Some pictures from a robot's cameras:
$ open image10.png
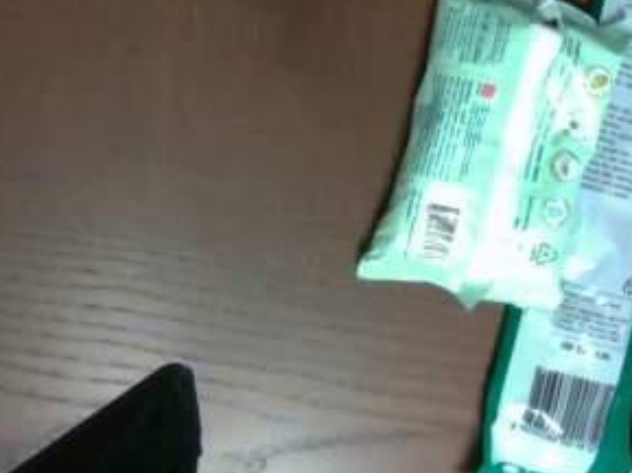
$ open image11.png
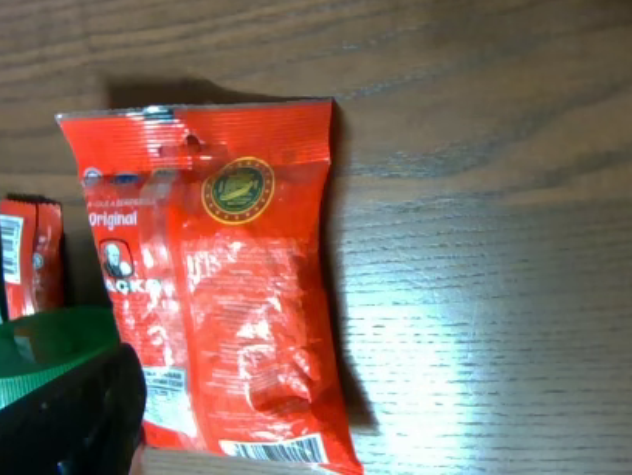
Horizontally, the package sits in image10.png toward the right.
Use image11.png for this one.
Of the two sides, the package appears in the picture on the left.
